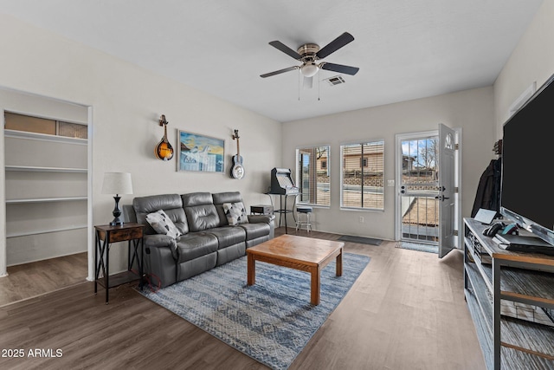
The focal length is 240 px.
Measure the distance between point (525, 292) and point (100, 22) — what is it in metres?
4.01

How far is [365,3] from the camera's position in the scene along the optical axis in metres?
2.16

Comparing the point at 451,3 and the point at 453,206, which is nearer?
the point at 451,3

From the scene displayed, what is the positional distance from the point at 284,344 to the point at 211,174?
3313 millimetres

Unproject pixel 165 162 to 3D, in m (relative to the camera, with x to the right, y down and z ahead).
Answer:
(-1.72, -0.35, 3.79)

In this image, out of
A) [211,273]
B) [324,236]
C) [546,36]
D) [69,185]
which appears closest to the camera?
[546,36]

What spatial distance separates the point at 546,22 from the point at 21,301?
544 centimetres

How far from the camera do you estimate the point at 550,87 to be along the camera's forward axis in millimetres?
1281

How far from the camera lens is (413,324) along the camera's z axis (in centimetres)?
207

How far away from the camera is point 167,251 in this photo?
2.74 meters

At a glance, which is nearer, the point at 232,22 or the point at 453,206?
the point at 232,22

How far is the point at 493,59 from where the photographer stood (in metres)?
3.12

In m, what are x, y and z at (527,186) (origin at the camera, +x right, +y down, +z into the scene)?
(1.58, 0.01, 1.54)

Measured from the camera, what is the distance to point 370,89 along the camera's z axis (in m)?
4.14

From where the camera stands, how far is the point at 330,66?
275 centimetres

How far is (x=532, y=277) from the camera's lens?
5.24 feet

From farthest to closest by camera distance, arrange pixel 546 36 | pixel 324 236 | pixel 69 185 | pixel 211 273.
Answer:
pixel 324 236, pixel 69 185, pixel 211 273, pixel 546 36

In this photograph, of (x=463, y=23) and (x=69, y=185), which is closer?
(x=463, y=23)

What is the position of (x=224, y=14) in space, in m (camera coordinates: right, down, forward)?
(-0.50, -1.62, 2.32)

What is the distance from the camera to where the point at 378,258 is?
3787 mm

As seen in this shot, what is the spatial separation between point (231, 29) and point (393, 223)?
4352mm

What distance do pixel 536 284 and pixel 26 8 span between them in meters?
4.55

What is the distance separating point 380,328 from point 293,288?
97 cm
